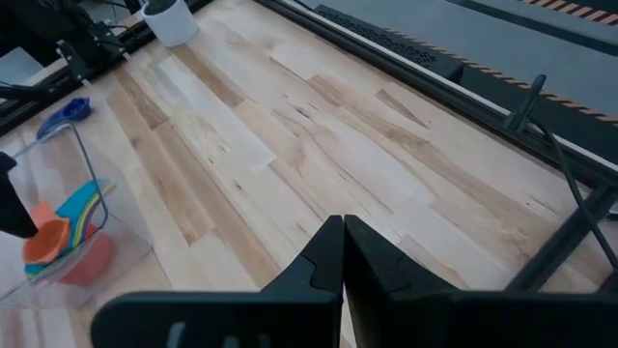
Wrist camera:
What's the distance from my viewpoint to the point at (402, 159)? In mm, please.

433 millimeters.

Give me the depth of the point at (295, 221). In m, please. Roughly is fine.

0.42 meters.

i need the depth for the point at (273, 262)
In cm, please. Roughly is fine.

39 centimeters.

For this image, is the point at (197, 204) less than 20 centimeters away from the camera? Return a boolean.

False

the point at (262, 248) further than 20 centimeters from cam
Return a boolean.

True

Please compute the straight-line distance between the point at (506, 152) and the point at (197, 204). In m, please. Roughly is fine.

0.43 meters.

